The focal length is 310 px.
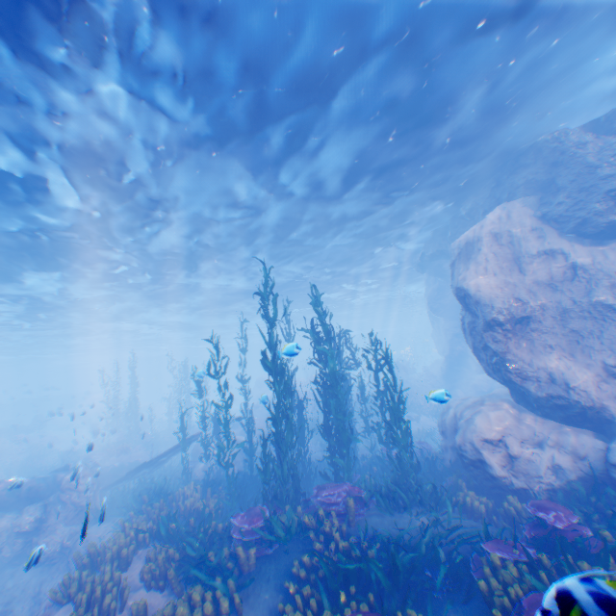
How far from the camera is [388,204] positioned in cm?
1564

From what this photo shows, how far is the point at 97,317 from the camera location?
29984 millimetres

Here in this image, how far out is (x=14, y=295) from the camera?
2127cm

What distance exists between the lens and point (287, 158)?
445 inches

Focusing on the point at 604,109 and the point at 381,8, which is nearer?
the point at 381,8

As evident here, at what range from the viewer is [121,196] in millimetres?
12242

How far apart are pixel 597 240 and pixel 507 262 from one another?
2980 mm

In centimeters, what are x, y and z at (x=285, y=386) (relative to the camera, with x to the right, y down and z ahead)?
(-70, 243, 952)

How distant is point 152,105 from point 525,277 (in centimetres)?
1290

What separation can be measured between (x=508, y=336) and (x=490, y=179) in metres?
8.72

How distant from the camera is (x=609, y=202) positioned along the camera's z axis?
10102mm

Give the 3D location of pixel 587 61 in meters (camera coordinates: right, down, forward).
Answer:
(8.09, -7.15, 8.91)

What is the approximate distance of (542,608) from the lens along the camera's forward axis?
1.65 meters

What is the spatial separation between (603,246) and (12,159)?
19564 millimetres

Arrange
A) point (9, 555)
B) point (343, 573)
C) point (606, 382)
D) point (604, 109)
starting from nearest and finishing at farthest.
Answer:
point (343, 573), point (606, 382), point (604, 109), point (9, 555)

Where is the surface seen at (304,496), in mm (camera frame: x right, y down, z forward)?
(-102, 5694, 9320)

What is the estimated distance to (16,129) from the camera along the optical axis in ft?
28.5

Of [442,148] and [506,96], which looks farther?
[442,148]

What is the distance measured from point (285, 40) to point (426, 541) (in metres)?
11.9

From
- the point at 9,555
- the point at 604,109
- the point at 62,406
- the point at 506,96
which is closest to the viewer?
the point at 506,96

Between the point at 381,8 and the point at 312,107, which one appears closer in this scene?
the point at 381,8

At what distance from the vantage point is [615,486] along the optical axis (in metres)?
7.11

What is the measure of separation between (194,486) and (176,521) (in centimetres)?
276
